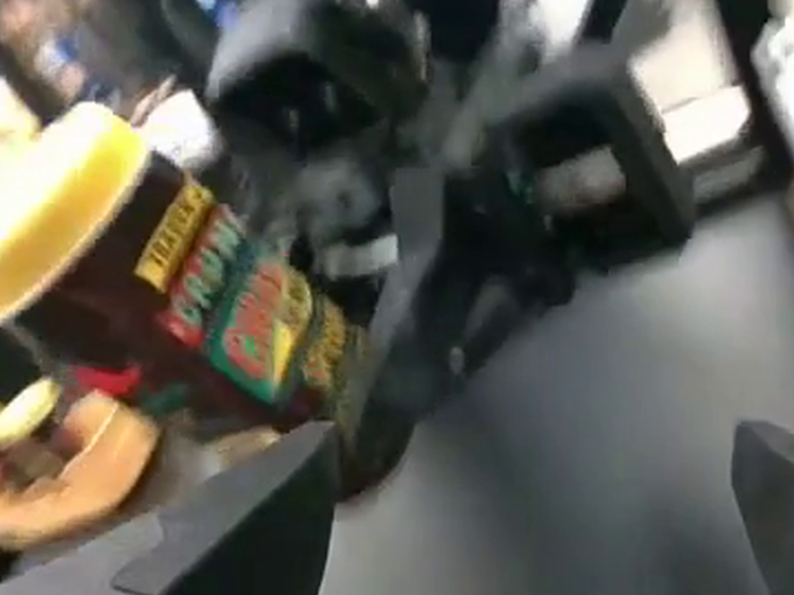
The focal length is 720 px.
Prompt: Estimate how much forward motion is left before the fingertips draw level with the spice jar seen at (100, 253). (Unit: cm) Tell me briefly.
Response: Estimated 3.0 cm.

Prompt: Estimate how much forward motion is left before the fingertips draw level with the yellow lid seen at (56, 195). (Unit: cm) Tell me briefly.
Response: Estimated 3.0 cm.

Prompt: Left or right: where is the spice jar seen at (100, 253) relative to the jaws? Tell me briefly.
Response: Left, no doubt.

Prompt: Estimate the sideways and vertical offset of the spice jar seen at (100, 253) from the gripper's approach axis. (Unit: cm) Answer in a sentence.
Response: It's 7.8 cm to the left and 2.3 cm up.

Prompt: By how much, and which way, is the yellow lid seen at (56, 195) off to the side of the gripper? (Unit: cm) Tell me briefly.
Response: Approximately 8.4 cm to the left.

